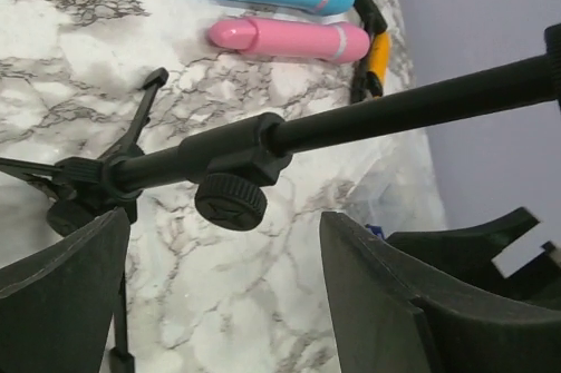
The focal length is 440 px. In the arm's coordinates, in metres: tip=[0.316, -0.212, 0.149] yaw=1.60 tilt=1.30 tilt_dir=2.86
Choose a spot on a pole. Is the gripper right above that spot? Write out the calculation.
Pole: at (410, 108)
Spot straight below the gripper: (52, 252)
Gap right in the picture ≈ 0.004 m
Gap up in the picture ≈ 0.023 m
Picture right, in the arm's axes = (cos(yaw), sin(yaw)) = (cos(1.60), sin(1.60)) = (-0.029, 1.000)
Picture up, in the arm's axes = (-sin(yaw), cos(yaw)) = (-1.000, -0.029)
Move = gap right * picture right + gap up * picture up = 0.004 * (-0.029, 1.000) + 0.023 * (-1.000, -0.029) = (-0.023, 0.003) m
Target = tip + move = (0.316, -0.212) + (-0.023, 0.003) = (0.293, -0.209) m
Length of the move = sqrt((-0.023)^2 + 0.003^2) = 0.023 m
Lined up (within 0.02 m)? 0.023 >= 0.02, so no
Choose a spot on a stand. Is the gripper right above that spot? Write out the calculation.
Stand: at (221, 155)
Spot straight below the gripper: (52, 252)
Gap right in the picture ≈ 0.003 m
Gap up in the picture ≈ 0.026 m
Picture right, in the arm's axes = (cos(yaw), sin(yaw)) = (cos(1.60), sin(1.60)) = (-0.029, 1.000)
Picture up, in the arm's axes = (-sin(yaw), cos(yaw)) = (-1.000, -0.029)
Move = gap right * picture right + gap up * picture up = 0.003 * (-0.029, 1.000) + 0.026 * (-1.000, -0.029) = (-0.026, 0.002) m
Target = tip + move = (0.316, -0.212) + (-0.026, 0.002) = (0.290, -0.210) m
Length of the move = sqrt((-0.026)^2 + 0.002^2) = 0.026 m
Lined up (within 0.02 m)? 0.026 >= 0.02, so no
